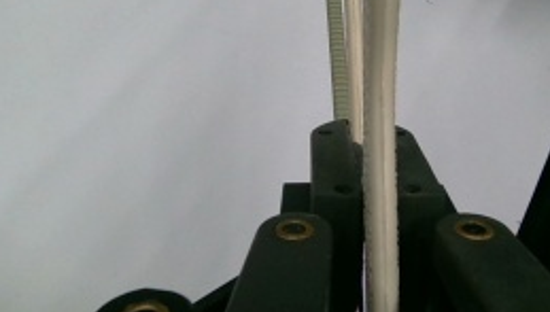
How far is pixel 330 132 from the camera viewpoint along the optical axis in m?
0.123

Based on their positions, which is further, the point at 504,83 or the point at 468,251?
the point at 504,83

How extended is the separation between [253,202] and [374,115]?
7.49 inches

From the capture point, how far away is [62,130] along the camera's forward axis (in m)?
0.271

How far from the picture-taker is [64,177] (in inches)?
10.24

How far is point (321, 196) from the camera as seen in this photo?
86 millimetres

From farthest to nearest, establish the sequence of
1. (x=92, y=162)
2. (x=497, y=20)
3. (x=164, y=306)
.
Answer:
(x=497, y=20)
(x=92, y=162)
(x=164, y=306)

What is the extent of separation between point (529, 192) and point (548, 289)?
24.2 centimetres

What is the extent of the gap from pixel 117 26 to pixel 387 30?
10.42 inches

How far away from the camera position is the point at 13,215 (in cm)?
25.1

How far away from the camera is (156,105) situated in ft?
0.918

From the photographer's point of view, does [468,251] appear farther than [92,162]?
No

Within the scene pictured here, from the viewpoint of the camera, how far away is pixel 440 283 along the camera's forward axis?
0.250ft

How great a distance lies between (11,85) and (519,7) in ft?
1.129

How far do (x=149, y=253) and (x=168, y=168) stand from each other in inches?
1.87

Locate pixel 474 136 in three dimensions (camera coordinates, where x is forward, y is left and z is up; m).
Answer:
(0.282, -0.128, 0.012)

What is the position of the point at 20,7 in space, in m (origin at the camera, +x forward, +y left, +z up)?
(0.302, 0.154, 0.091)

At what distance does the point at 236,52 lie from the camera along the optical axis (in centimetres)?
29.7

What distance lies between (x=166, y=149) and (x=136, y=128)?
2.2 cm

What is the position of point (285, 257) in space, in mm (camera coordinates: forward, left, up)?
(70, -2, -15)

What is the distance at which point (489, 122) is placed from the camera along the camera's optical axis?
28.7 cm

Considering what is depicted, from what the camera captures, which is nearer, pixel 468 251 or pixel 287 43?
pixel 468 251

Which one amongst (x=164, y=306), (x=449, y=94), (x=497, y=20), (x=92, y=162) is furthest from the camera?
(x=497, y=20)
